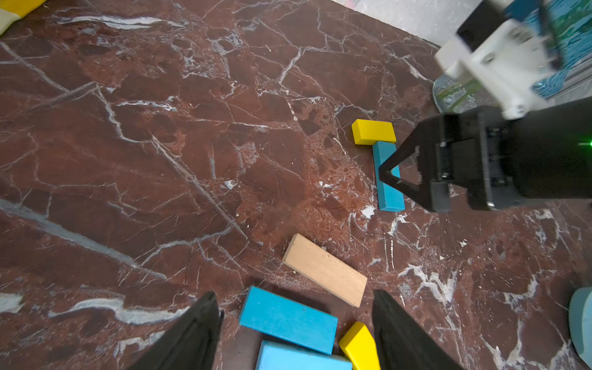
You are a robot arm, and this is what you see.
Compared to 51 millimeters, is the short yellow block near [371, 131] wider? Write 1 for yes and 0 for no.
0
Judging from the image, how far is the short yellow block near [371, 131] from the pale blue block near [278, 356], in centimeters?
26.5
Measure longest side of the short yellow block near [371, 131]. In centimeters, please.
6.3
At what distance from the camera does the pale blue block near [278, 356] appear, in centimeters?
17.8
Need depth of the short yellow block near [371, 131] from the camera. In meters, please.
0.290
